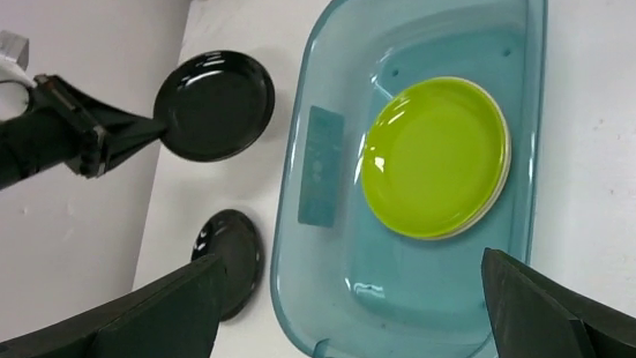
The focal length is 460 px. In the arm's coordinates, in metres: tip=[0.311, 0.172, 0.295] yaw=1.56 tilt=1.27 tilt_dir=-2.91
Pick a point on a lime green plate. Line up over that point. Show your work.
Lime green plate: pixel (435, 159)
Where the gripper would land: (574, 310)
Error right in the picture ≈ -0.098 m
Error up in the picture ≈ 0.142 m
Picture right, in the arm's axes = (cos(yaw), sin(yaw)) = (cos(1.56), sin(1.56)) = (0.011, 1.000)
Picture up, in the arm's axes = (-sin(yaw), cos(yaw)) = (-1.000, 0.011)
Move = error right × picture right + error up × picture up = -0.098 × (0.011, 1.000) + 0.142 × (-1.000, 0.011) = (-0.143, -0.096) m
Goal = tip + move = (0.311, 0.172) + (-0.143, -0.096) = (0.168, 0.076) m
Length of the move = √((-0.143)² + (-0.096)²) = 0.172 m
Lined up before moving (within 0.02 m)? 0.172 ≥ 0.02, so no
